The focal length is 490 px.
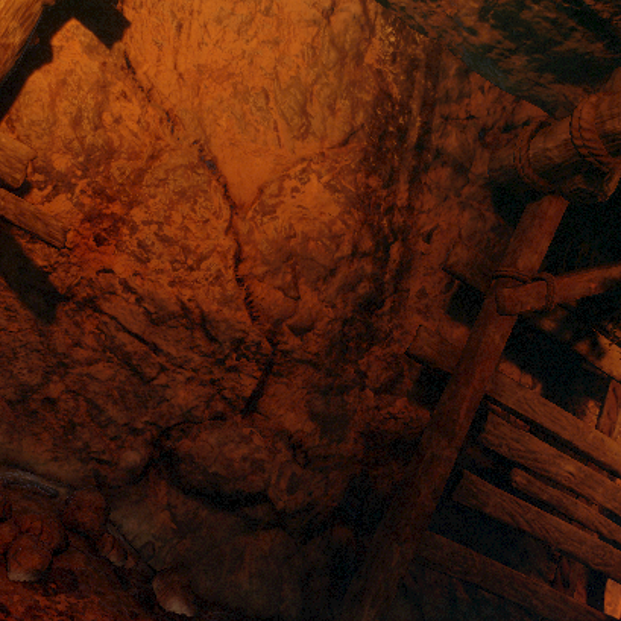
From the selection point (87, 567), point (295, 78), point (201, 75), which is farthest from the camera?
point (295, 78)

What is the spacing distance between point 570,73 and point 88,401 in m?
4.32

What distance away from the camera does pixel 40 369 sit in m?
3.16

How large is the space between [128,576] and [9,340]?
1.72 metres

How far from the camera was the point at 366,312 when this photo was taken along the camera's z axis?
158 inches

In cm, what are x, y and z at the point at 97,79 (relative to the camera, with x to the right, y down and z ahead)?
(-142, -152, 317)

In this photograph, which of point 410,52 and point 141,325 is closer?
point 141,325

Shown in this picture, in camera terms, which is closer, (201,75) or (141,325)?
(141,325)

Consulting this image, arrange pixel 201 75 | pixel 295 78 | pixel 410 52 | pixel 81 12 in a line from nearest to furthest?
pixel 81 12, pixel 201 75, pixel 295 78, pixel 410 52

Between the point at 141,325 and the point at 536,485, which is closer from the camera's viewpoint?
the point at 141,325

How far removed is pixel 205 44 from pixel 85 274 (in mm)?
1934

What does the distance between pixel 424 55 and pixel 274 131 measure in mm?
1402

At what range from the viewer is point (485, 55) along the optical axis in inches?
164

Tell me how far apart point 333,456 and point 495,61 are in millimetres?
3372

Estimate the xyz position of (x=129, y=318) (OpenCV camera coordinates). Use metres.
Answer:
(-1.32, 0.06, 3.39)

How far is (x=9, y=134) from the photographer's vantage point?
9.31ft

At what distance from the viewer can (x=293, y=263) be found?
3.70 metres

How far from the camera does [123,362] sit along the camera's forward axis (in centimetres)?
339

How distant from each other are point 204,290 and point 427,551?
8.39ft

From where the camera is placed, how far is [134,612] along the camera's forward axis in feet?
8.06

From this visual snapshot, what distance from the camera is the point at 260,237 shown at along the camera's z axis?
11.8ft

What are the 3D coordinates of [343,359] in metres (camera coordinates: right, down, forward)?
(0.25, 0.40, 3.94)

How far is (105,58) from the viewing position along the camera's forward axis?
3.22 metres
